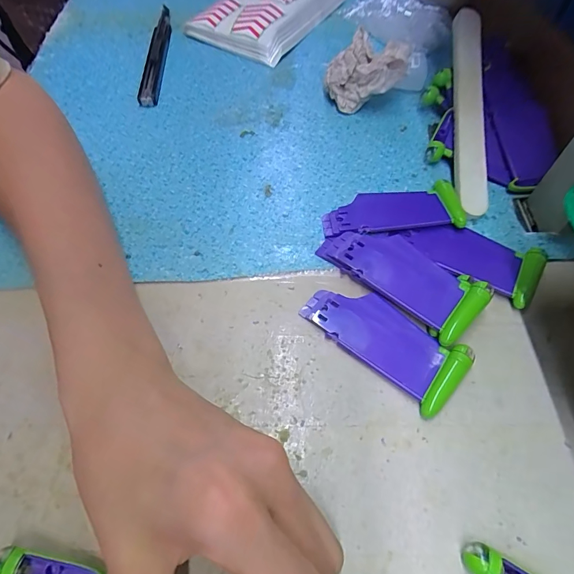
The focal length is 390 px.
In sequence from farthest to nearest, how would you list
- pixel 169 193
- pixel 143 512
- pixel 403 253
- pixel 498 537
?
pixel 169 193
pixel 403 253
pixel 498 537
pixel 143 512

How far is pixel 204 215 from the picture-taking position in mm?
267

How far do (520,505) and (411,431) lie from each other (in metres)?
0.056

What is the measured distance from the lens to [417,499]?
0.182 meters

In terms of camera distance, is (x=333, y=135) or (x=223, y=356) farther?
(x=333, y=135)

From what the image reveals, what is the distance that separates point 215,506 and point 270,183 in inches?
8.44

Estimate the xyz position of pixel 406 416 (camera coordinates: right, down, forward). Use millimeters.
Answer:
(62, 67, 201)

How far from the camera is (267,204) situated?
0.273 m

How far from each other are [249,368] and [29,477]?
11.5 centimetres

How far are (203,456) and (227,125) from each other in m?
0.258

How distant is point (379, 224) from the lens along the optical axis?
0.843 ft

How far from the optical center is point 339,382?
8.26 inches

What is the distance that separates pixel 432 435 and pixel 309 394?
6.5 centimetres

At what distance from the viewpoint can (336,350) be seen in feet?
0.718

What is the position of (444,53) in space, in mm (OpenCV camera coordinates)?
(153, -226, 378)

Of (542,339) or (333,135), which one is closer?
(542,339)

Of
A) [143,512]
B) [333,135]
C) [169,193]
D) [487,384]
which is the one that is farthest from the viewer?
[333,135]

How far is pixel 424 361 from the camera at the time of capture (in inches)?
8.23

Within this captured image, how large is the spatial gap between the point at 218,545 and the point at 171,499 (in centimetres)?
2.2

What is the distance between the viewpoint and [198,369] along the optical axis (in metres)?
0.215

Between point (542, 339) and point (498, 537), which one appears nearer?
point (498, 537)

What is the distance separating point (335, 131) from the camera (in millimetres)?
311

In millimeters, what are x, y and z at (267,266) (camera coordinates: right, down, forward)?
(-13, -13, 246)
